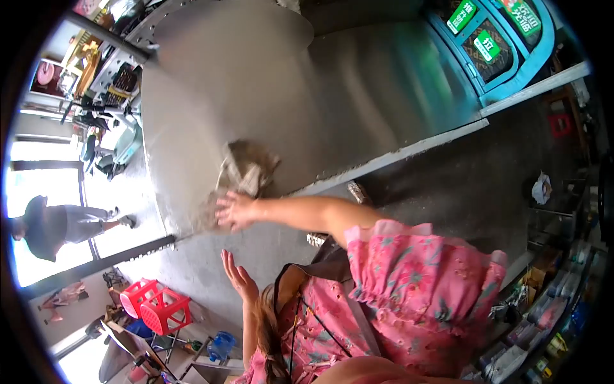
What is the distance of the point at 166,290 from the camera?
1.42 metres

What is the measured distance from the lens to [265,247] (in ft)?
4.39

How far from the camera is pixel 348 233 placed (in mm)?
228

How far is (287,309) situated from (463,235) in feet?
4.74

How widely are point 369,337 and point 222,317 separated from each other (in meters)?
1.90

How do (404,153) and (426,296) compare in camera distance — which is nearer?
(426,296)

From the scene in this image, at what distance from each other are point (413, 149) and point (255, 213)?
44.8 centimetres

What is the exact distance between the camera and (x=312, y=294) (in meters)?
0.26

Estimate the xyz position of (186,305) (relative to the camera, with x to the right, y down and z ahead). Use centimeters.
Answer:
(-118.1, 102.6, 136.3)

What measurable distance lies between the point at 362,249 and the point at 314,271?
0.10 meters

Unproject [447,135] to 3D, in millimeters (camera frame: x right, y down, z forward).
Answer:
(408, -183, 479)

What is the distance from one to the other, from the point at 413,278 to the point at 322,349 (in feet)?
0.41

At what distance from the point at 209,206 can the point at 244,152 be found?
19.6 centimetres

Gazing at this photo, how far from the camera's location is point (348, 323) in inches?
7.10

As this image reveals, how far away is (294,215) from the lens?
1.292 ft

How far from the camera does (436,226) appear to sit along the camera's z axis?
4.135ft

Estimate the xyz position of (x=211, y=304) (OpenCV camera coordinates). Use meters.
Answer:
(-0.912, 0.977, 1.418)

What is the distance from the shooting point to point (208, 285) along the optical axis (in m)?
1.40

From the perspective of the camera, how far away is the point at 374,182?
126.3cm
